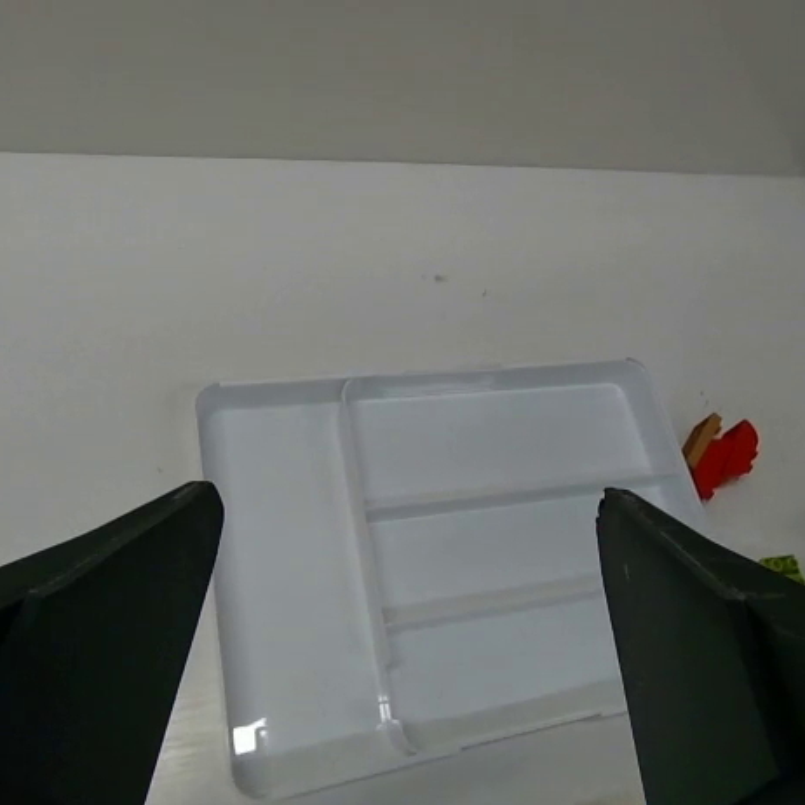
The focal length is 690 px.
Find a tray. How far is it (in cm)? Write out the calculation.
Position in the image: (412, 605)
Edge pixels: (441, 376), (477, 743)
Size in the image = √((477 − 441)² + (743 − 376)²) = 369 px
True size ≈ 27.3 cm
Depth = focal length × true size / size in the image = 690 × 27.3 / 369 = 51.0 cm
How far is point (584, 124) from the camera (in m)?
0.685
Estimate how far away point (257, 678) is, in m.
0.434
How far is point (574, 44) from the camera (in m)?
0.595
